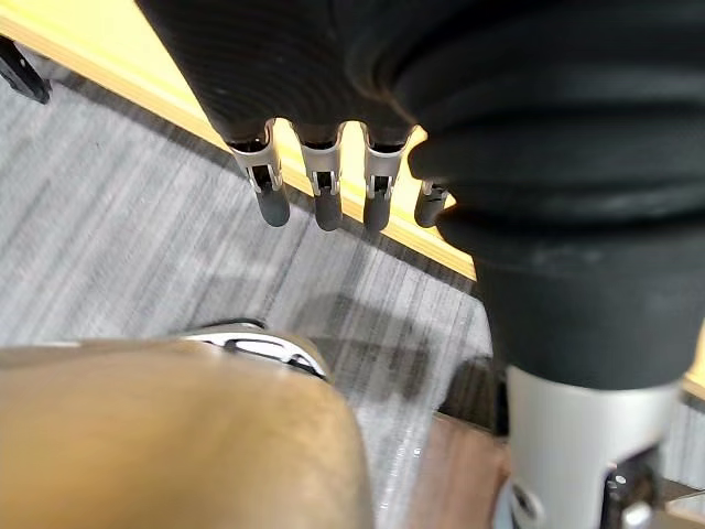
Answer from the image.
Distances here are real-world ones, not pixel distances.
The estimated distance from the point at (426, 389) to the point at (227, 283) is 38.4 cm.
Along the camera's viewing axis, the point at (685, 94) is 3.9 cm out.
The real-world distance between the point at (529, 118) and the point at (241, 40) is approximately 5.1 cm.
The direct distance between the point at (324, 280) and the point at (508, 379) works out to 51.9 cm.
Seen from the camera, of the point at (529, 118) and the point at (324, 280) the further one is the point at (324, 280).
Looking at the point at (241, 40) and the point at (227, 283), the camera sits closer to the point at (241, 40).
